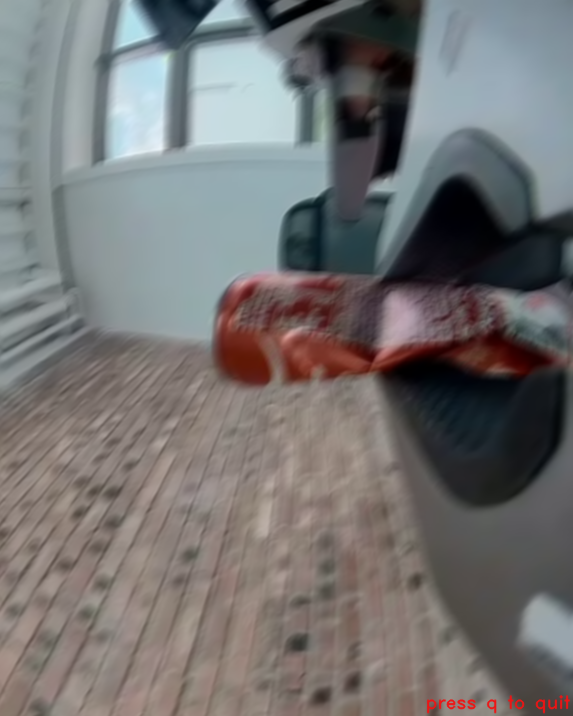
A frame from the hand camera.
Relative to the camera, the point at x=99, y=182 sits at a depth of 40.7 inches.
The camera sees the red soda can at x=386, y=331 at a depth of 3.4 inches.
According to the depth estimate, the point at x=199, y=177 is 41.2 inches from the camera.
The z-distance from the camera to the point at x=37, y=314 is 38.9 inches.
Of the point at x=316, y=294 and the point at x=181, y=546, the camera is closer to the point at x=316, y=294.
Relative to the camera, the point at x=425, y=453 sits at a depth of 2.4 inches.
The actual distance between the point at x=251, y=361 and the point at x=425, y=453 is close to 2.5 inches.
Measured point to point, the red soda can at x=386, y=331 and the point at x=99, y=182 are 70.6 inches apart.
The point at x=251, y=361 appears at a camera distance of 3.6 inches.
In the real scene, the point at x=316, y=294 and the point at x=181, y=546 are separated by 28.8 inches, point to point.
